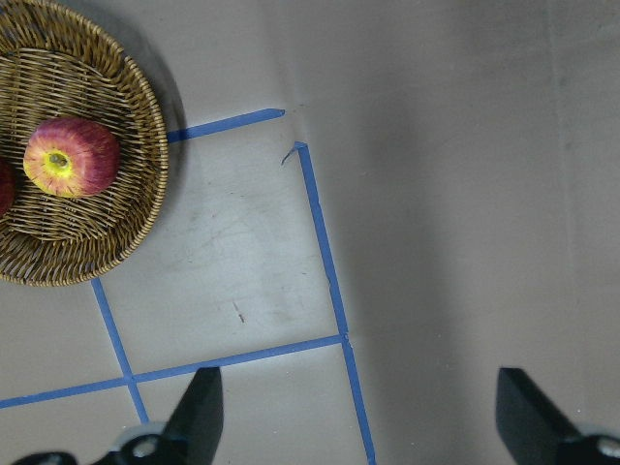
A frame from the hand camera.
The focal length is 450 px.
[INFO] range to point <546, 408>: 4 inches
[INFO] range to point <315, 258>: 18 inches
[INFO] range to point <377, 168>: 17 inches
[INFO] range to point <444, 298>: 18 inches
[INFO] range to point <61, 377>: 19 inches
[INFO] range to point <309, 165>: 17 inches
